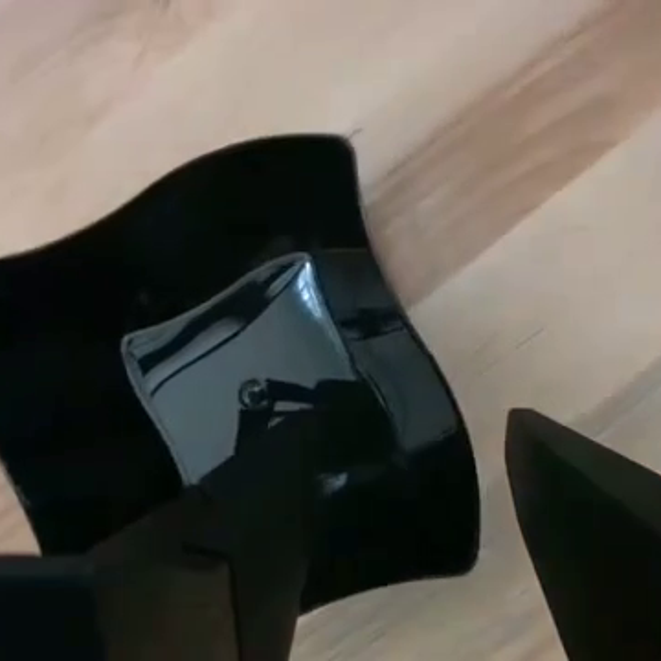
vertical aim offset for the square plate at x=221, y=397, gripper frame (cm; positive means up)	0.5
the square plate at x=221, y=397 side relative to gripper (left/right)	left
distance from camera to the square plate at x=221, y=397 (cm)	11.4
